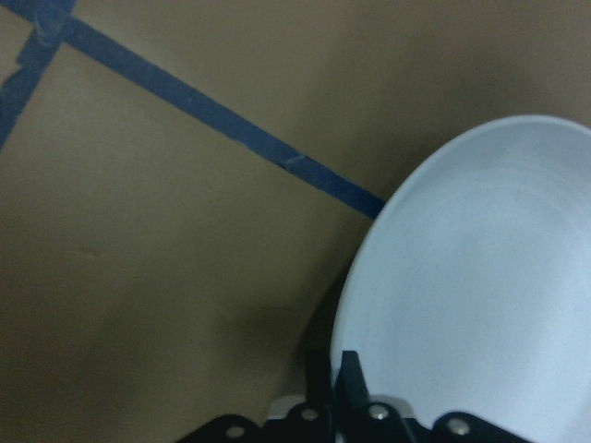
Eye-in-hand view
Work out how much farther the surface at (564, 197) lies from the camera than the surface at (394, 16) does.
2.8 centimeters

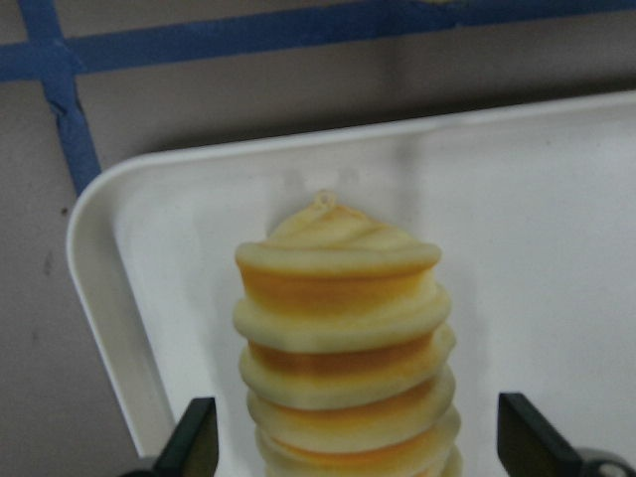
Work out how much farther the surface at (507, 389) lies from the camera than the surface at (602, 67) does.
4.1 centimeters

